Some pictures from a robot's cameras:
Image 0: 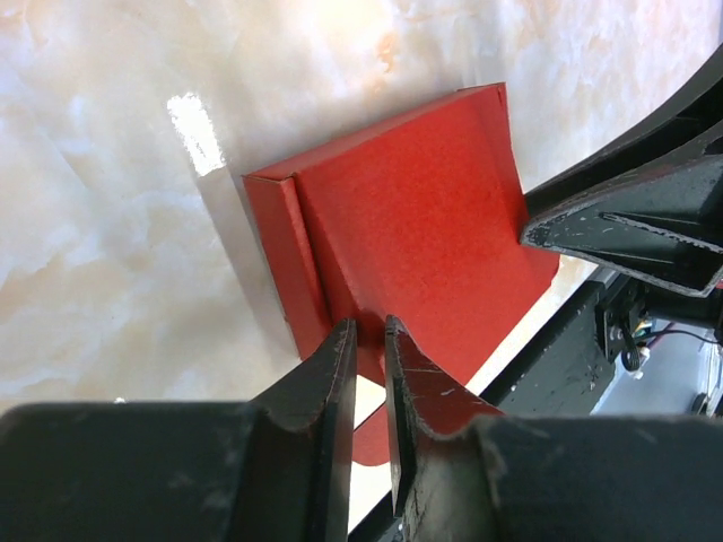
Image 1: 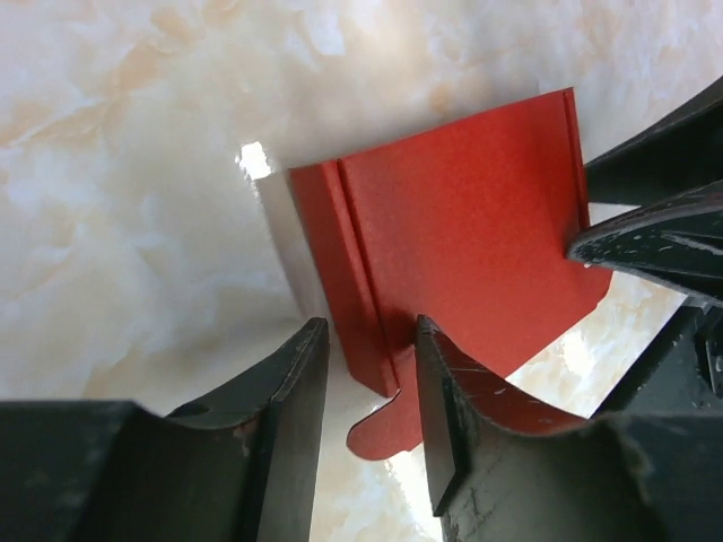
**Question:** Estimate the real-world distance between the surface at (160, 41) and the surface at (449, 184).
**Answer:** around 9.8 cm

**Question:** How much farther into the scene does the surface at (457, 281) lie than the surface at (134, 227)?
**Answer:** around 3.7 cm

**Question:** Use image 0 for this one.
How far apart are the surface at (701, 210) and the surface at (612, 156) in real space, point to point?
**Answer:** around 4.2 cm

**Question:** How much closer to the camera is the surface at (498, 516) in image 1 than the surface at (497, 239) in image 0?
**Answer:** 13.7 cm

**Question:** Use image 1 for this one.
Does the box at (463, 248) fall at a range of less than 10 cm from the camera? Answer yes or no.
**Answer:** no

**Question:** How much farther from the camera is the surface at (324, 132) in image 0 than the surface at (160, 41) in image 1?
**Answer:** 4.8 cm

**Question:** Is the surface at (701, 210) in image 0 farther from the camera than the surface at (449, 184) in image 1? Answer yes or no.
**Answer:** yes

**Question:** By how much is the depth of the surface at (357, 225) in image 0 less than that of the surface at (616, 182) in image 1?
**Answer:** 6.8 cm

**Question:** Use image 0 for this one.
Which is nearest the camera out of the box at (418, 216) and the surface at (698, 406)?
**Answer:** the box at (418, 216)

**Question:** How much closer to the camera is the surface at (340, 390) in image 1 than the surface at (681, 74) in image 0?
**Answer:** 26.9 cm

